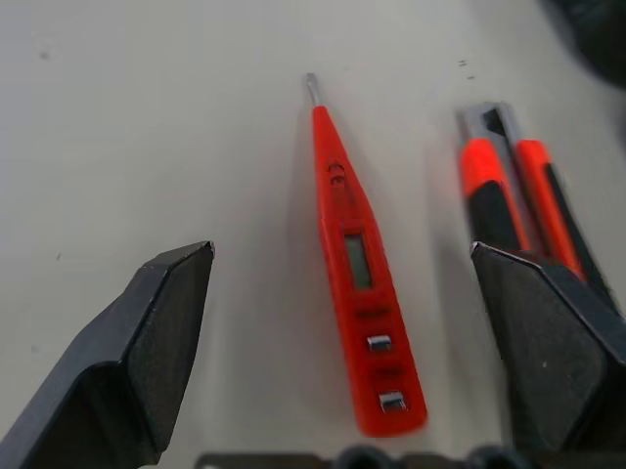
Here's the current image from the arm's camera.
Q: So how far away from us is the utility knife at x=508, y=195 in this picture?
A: Depth: 11.6 centimeters.
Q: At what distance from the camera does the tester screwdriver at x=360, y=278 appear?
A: Around 10.3 centimeters.
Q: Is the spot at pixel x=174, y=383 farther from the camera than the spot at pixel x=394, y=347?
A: no
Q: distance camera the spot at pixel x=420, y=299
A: It's 11.1 centimeters away.
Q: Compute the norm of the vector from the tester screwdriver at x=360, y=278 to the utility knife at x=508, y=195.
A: I'd say 5.3 centimeters.
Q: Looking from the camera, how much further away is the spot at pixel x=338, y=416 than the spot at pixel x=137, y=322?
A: About 3.3 centimeters.
